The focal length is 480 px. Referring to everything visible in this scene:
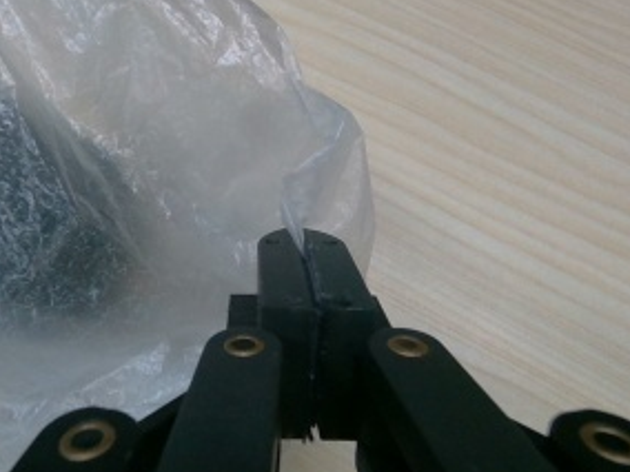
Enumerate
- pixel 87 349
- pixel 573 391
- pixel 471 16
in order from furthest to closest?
1. pixel 471 16
2. pixel 573 391
3. pixel 87 349

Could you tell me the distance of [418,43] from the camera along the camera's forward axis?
0.695ft

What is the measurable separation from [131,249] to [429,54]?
14.6cm

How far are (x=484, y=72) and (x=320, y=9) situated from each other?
0.074 metres

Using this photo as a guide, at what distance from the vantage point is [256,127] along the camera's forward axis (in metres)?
0.177

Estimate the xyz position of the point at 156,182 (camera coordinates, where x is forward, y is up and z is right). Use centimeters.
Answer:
(16.7, 1.9, -5.7)

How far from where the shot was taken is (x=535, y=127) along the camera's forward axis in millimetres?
205

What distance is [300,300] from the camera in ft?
0.270

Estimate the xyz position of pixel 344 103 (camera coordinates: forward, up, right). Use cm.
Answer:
(19.4, 5.3, 1.1)

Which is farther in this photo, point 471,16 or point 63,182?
point 471,16

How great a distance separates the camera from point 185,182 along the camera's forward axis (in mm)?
168

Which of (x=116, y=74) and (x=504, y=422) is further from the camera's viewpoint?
(x=116, y=74)

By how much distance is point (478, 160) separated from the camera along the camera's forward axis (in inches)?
7.63

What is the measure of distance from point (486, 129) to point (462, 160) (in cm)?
1.9

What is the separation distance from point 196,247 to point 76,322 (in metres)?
0.046

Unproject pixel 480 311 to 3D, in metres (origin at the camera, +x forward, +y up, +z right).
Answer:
(0.171, -0.026, 0.055)

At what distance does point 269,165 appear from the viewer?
17.3cm

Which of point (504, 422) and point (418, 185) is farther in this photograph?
point (418, 185)

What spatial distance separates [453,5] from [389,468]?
212 mm

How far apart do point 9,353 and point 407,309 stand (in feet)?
0.414

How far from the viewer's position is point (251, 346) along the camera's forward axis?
0.242 ft

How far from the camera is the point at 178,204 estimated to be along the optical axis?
0.166 metres

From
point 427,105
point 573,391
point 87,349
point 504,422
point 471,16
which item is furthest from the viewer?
point 471,16
